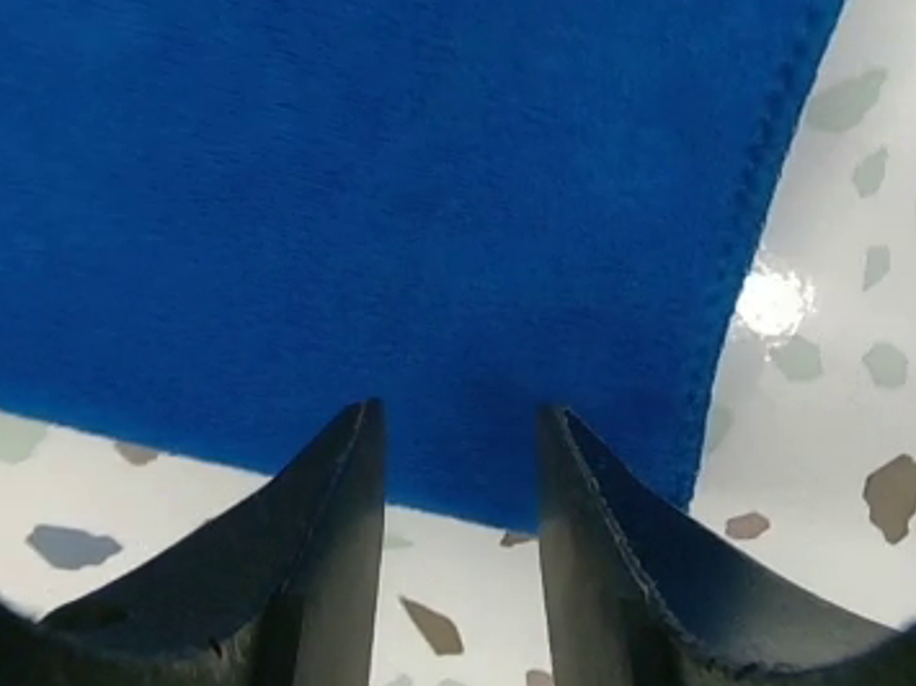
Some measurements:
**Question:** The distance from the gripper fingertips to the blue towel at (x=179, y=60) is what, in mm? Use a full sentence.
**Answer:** Distance from the claw tips to the blue towel is estimated at 73 millimetres.

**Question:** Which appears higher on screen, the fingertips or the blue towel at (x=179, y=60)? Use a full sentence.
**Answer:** In the image, the blue towel at (x=179, y=60) appears higher than the fingertips.

